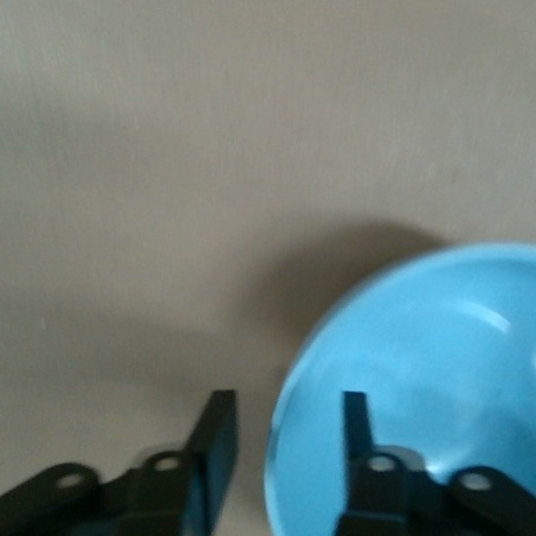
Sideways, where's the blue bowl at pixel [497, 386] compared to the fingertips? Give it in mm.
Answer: Right: 76 millimeters
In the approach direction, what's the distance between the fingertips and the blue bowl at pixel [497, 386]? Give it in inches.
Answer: 1.5 inches
